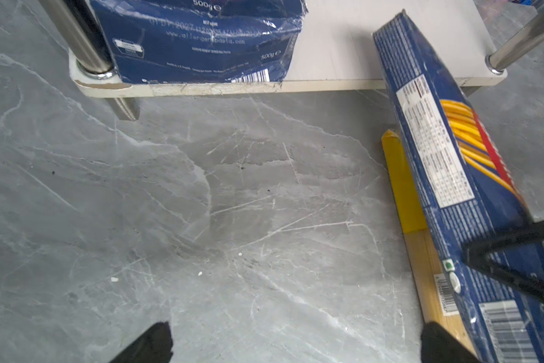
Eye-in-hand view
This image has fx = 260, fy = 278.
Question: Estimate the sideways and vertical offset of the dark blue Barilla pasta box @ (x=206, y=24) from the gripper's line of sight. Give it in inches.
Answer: Left by 2.3 in, then up by 4.1 in

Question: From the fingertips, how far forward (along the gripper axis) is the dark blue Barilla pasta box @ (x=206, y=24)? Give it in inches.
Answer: Around 5.4 in

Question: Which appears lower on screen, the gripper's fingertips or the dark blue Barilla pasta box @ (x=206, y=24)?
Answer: The gripper's fingertips

